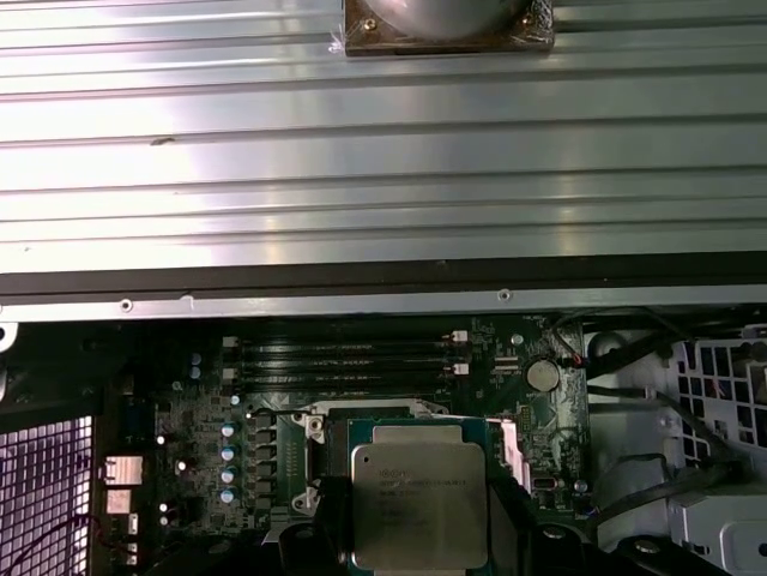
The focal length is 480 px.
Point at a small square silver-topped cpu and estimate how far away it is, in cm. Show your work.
Location: (420, 477)
Endpoints: (354, 499), (486, 497)
Size in pixels = sqrt((486 - 354)^2 + (499 - 497)^2) = 132 px
True size ≈ 4.0 cm
Distance from the camera = focal length * true size / size in pixels = 480 * 4.0 / 132 = 14.5 cm
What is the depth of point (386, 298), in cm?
16.9
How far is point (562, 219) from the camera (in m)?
0.347
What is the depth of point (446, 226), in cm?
34.9
